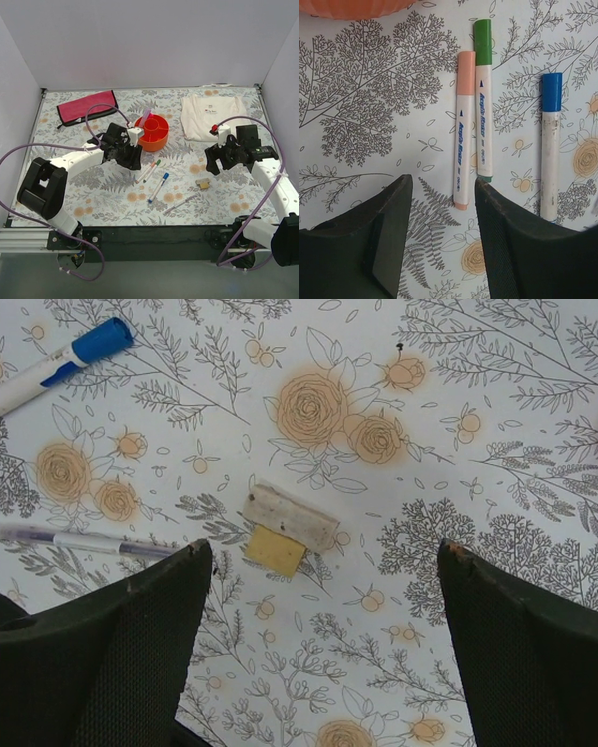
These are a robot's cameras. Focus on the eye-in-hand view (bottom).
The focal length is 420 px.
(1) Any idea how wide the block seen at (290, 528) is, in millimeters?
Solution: The real width of the block seen at (290, 528) is roughly 23 mm.
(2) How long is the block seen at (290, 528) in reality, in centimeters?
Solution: A ruler laid along the block seen at (290, 528) would read about 5.5 cm.
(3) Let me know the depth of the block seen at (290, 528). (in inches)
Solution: The camera is separated from the block seen at (290, 528) by 9.6 in.
